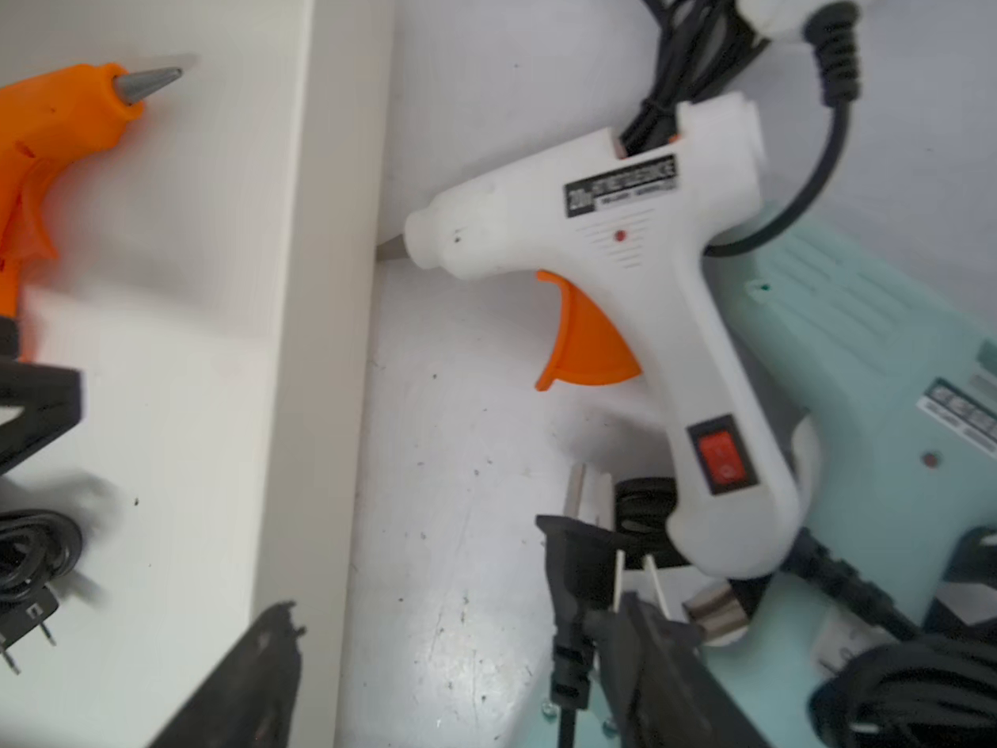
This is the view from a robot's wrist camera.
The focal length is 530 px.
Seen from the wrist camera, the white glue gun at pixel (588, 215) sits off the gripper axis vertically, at 1.9 inches up.
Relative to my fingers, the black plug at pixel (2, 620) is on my left.
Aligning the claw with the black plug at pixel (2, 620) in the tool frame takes 6.9 inches left and 3.8 inches down.
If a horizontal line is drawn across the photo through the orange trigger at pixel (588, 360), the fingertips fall below it.
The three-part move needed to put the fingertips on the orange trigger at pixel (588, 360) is 1.4 inches right, 0.4 inches up and 2.9 inches forward.
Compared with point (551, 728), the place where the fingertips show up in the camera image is higher.
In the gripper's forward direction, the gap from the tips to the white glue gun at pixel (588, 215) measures 3.1 inches.
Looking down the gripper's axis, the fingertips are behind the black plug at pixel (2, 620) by 2.8 inches.
